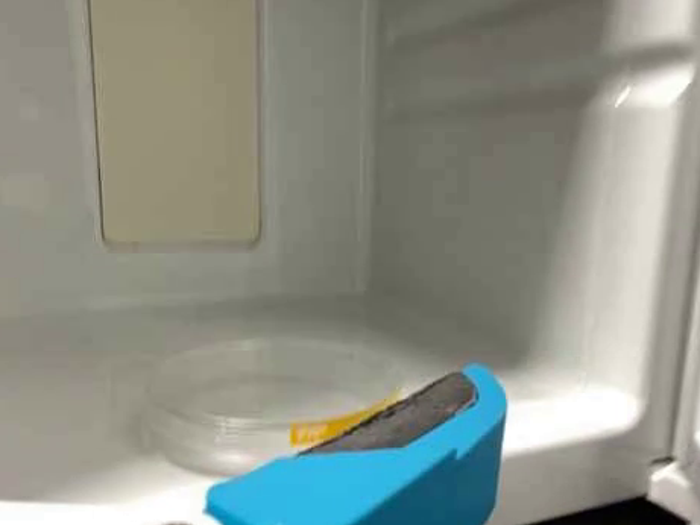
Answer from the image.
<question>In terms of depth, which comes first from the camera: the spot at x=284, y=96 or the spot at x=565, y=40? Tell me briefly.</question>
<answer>The spot at x=565, y=40, I think.</answer>
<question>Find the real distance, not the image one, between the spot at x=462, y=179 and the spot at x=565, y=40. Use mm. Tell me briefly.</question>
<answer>Roughly 94 millimeters in a straight line.</answer>
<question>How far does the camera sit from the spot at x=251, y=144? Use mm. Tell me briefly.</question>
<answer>The camera is 407 millimeters from the spot at x=251, y=144.</answer>
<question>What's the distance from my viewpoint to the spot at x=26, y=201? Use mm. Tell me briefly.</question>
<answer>Depth: 371 millimeters.</answer>
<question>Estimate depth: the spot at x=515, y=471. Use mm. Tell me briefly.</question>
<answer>It's about 234 millimeters away.</answer>
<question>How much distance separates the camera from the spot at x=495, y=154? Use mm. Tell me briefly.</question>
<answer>341 millimeters, roughly.</answer>
